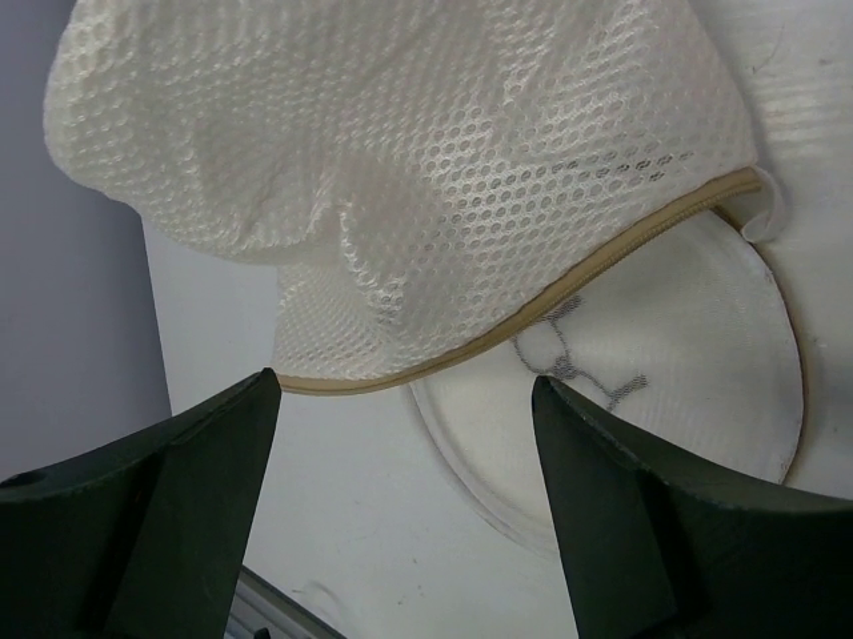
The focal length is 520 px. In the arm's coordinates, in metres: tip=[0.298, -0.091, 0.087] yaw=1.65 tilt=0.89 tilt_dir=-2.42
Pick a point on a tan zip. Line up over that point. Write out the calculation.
Tan zip: at (744, 180)
Spot straight below the gripper: (454, 364)
Offset right in the image: about 0.074 m
Offset up in the image: about 0.056 m
Image right, in the arm's axes = (cos(yaw), sin(yaw)) = (cos(1.65), sin(1.65)) = (-0.079, 0.997)
Image up, in the arm's axes = (-sin(yaw), cos(yaw)) = (-0.997, -0.079)
Move = offset right * image right + offset up * image up = 0.074 * (-0.079, 0.997) + 0.056 * (-0.997, -0.079) = (-0.062, 0.069) m
Target = tip + move = (0.298, -0.091) + (-0.062, 0.069) = (0.236, -0.022) m
Length of the move = sqrt((-0.062)^2 + 0.069^2) = 0.093 m
Lined up to begin with (within 0.02 m)? 0.093 >= 0.02, so no
